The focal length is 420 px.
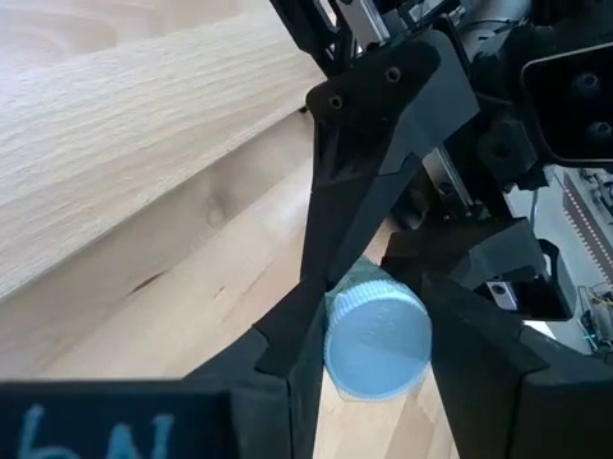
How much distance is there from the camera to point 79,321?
243 millimetres

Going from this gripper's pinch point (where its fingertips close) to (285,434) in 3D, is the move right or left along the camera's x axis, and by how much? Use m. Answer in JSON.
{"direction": "left", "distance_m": 0.022}

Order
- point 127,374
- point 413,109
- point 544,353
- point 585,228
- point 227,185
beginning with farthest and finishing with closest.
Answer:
point 585,228 > point 227,185 > point 127,374 > point 413,109 > point 544,353

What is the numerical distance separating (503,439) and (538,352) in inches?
0.59

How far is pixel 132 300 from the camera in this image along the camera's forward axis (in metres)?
0.266

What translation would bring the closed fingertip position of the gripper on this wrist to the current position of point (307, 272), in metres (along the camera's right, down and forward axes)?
(-0.019, -0.006, 0.007)

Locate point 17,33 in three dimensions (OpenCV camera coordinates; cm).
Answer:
(-15.7, -10.7, 23.5)

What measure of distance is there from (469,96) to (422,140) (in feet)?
0.069

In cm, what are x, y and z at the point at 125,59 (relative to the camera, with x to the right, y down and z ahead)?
(-11.6, -11.1, 27.5)

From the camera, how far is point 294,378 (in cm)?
6.5

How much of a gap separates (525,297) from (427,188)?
7.3 centimetres

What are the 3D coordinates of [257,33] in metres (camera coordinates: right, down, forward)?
(-0.044, -0.180, 0.381)

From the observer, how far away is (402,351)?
9.2 centimetres

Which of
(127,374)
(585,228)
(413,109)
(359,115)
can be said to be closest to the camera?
(413,109)

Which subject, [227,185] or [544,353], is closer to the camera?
[544,353]

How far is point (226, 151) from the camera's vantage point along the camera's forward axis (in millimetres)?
304

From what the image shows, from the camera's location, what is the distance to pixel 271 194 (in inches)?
14.96

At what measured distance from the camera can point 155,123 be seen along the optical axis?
27.2 centimetres

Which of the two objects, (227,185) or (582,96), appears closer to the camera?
(582,96)

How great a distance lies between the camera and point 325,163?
0.460 feet

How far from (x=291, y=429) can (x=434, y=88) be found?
0.339ft

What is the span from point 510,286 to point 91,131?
0.779 ft

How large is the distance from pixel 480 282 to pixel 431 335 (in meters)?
0.066

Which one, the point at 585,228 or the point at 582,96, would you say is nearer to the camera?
the point at 582,96

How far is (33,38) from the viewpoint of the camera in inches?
9.42

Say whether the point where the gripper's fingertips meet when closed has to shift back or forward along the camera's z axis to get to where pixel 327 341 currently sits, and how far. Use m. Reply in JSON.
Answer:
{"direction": "back", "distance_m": 0.017}

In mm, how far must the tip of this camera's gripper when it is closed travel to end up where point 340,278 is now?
11
